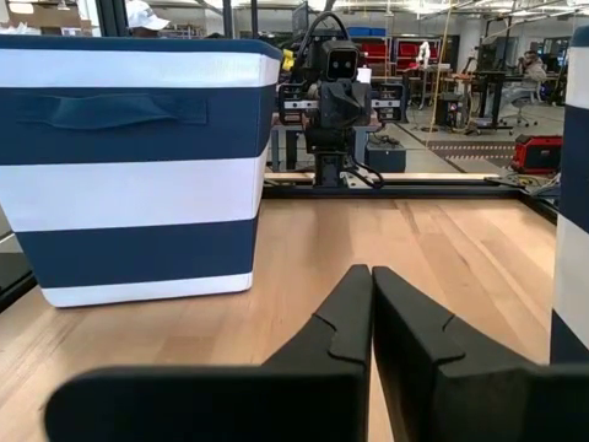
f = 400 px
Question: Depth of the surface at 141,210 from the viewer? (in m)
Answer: Close to 0.405 meters.

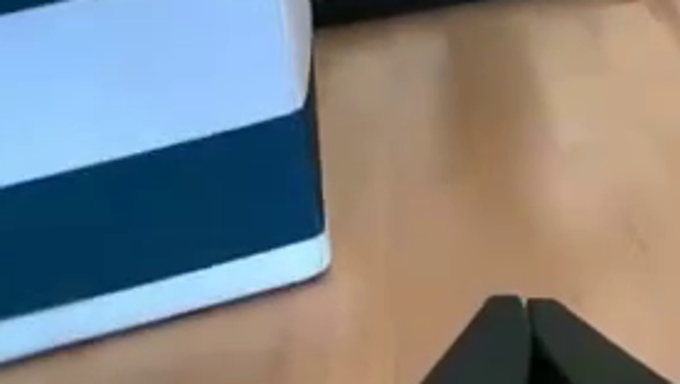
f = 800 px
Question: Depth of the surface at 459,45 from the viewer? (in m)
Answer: Close to 0.615 meters.

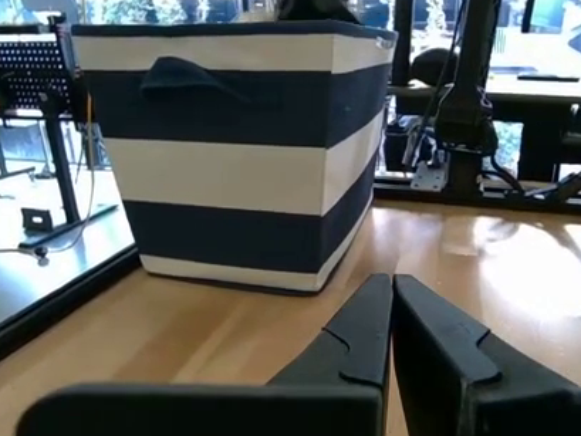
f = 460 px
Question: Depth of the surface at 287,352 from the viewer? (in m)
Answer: Close to 0.388 meters.

